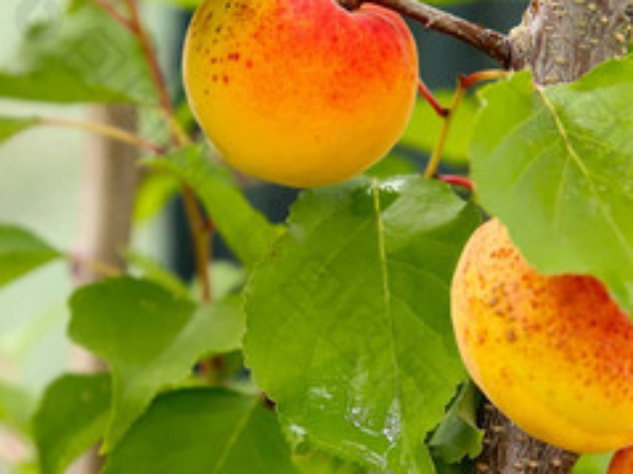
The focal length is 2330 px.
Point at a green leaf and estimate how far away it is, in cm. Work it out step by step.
Position in the image: (364, 324)
Edges: (361, 181), (369, 464)
Apparent size = sqrt((369 - 361)^2 + (464 - 181)^2) = 283 px
Physical size: about 5.5 cm
Depth = focal length * physical size / apparent size = 2330 * 5.5 / 283 = 45.3 cm
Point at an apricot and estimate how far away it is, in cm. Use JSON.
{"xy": [560, 350], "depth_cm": 41.2}
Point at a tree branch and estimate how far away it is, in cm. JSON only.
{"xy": [409, 9], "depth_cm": 43.6}
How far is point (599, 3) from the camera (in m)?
0.455
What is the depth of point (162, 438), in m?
0.524
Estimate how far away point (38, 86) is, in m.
0.618
